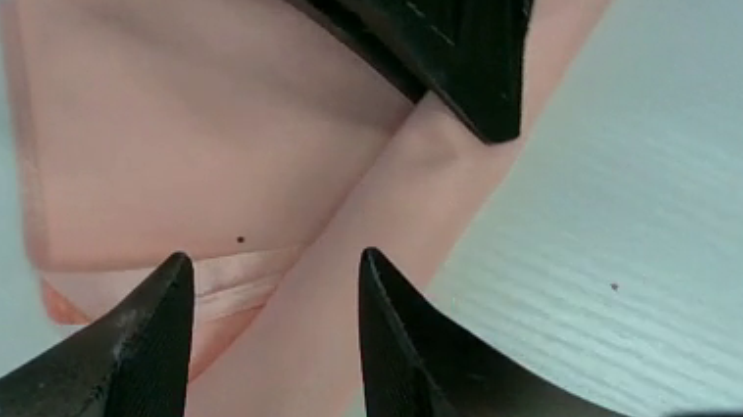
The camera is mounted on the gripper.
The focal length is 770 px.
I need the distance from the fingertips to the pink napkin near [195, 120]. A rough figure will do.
roughly 0.14m
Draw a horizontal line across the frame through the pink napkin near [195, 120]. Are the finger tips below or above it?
below
